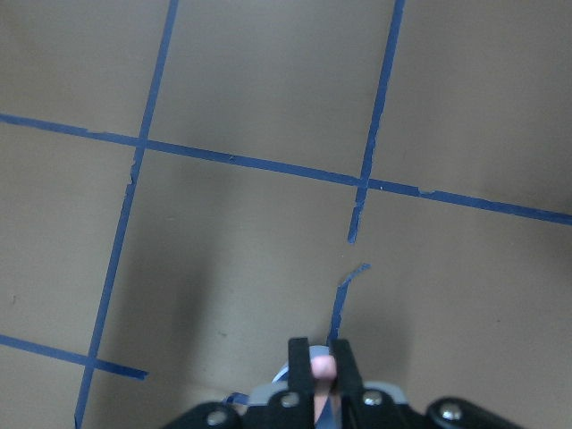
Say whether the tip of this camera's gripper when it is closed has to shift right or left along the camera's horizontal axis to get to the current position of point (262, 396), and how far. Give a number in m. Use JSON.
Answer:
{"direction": "left", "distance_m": 0.020}

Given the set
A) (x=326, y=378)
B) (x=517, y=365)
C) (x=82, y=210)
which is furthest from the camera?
(x=82, y=210)

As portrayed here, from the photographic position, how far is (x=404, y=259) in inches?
16.16

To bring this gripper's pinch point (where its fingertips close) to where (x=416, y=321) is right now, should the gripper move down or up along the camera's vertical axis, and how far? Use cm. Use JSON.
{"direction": "down", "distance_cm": 4.6}

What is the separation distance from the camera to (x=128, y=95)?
0.453 m

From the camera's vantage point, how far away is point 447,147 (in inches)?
16.32

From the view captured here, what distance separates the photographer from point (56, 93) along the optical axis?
46.1 cm

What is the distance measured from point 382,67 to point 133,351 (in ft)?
1.281

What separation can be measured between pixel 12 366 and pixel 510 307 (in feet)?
1.692

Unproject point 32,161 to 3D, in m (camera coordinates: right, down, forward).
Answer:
(-0.282, -0.059, 0.458)

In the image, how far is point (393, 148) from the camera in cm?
42.0

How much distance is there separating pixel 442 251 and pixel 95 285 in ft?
1.179

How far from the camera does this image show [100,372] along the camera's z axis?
432mm

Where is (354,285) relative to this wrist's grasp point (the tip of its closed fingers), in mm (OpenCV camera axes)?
(54, 13, 253)

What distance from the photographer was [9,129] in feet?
1.522

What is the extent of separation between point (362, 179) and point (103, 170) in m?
0.276

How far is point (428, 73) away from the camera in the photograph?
0.422m

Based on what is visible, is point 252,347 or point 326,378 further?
point 252,347

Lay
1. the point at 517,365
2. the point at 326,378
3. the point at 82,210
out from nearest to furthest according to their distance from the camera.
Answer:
the point at 326,378 → the point at 517,365 → the point at 82,210

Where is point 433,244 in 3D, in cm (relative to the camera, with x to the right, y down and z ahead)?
(14.4, 2.9, 40.9)

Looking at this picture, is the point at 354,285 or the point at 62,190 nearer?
the point at 354,285

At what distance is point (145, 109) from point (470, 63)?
342 mm

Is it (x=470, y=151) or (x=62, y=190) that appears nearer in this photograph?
(x=470, y=151)

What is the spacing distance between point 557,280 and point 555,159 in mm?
117

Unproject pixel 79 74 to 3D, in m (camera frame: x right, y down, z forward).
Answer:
(-0.232, -0.155, 0.460)

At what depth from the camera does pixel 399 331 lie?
0.406 meters

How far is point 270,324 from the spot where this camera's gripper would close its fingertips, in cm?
26.6
